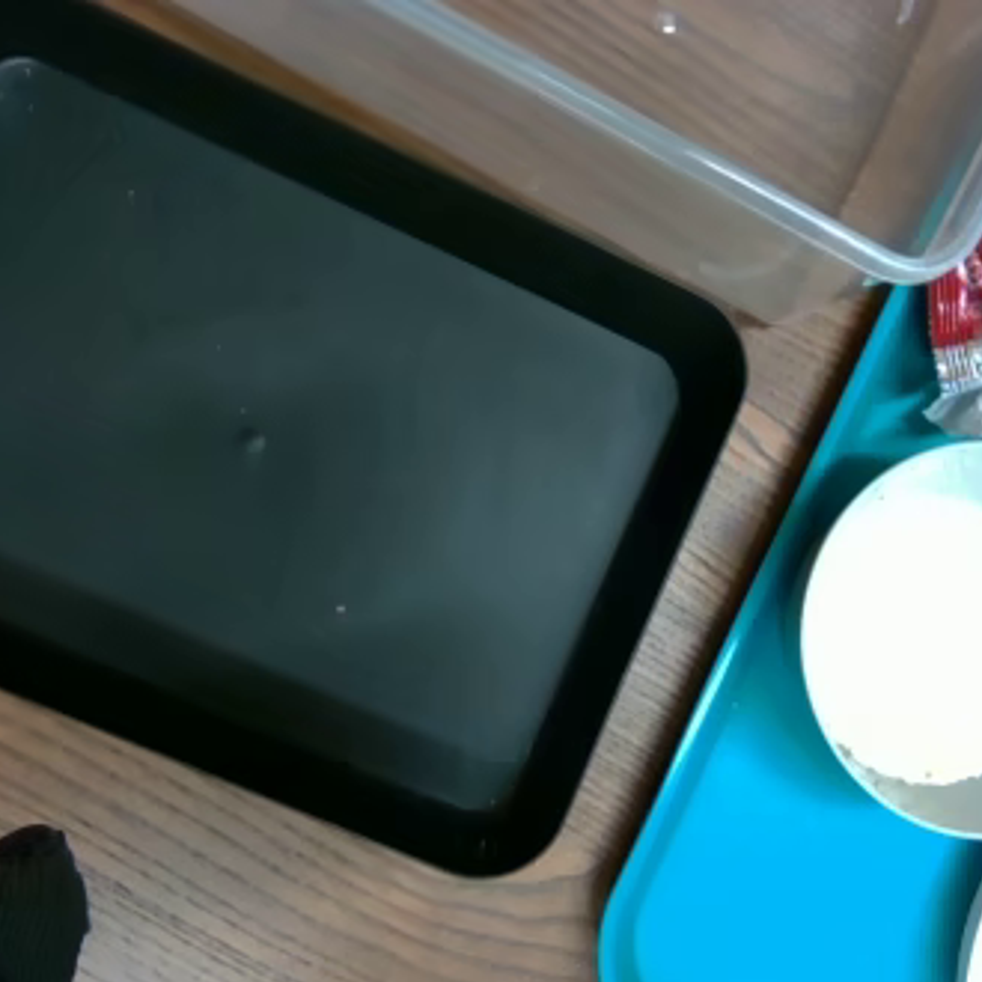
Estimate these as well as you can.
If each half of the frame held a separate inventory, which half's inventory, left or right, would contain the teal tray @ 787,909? Right.
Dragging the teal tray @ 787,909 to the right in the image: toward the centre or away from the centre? Away from the centre.
